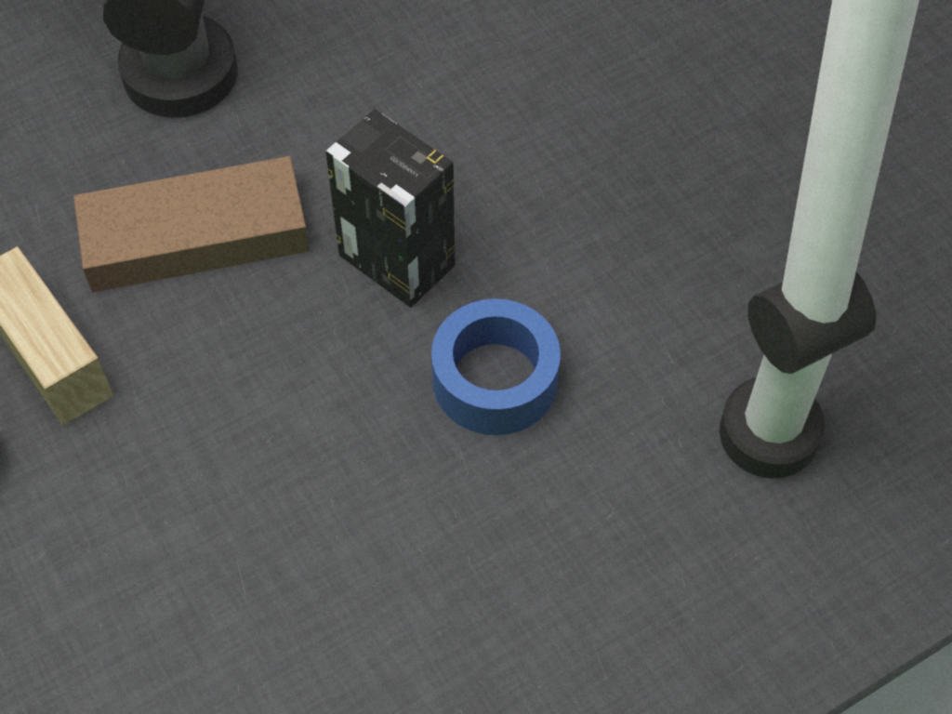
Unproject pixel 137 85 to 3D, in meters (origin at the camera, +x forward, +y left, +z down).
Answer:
(1.505, 0.336, -0.269)

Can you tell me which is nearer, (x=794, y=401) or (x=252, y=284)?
(x=794, y=401)

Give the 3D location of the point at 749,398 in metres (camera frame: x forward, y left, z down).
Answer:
(1.324, -0.239, 0.036)

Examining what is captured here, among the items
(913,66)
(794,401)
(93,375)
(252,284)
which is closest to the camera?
(794,401)

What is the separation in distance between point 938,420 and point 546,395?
35.3 cm

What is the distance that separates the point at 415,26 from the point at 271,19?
0.499 feet

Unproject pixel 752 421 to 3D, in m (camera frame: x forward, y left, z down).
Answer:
(1.298, -0.236, 0.055)

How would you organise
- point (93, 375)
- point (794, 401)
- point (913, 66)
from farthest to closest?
1. point (913, 66)
2. point (93, 375)
3. point (794, 401)

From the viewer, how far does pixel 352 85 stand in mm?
1552

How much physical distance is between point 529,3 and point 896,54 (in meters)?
0.734

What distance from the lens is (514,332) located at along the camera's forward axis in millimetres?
1366

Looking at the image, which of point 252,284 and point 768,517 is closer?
point 768,517

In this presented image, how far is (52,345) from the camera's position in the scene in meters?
1.310

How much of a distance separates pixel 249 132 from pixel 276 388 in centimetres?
29.8

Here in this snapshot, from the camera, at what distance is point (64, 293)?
1420mm

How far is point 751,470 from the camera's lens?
4.320ft

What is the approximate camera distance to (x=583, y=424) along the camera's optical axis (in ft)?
4.429

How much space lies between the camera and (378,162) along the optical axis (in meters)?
1.301

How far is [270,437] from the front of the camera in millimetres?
1342

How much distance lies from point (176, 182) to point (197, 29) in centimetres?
14.5

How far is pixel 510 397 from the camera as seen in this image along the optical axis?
1309mm

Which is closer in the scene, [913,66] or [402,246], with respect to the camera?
[402,246]

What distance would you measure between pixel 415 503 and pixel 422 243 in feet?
0.757
